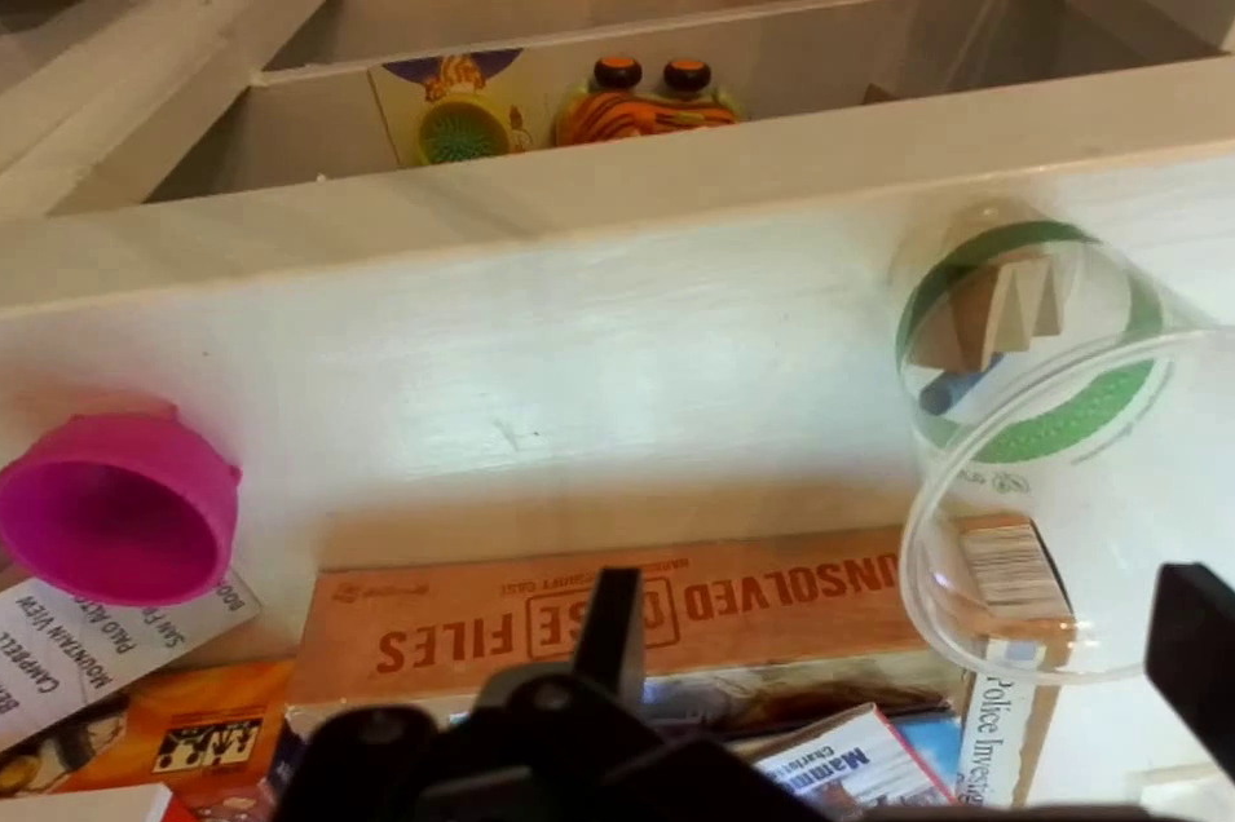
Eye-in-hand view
With x increasing rightward, is the step dx from the image centre to the pink cup positive?
Answer: no
Does dragging the pink cup rightward take it away from the middle of the image?
Answer: no
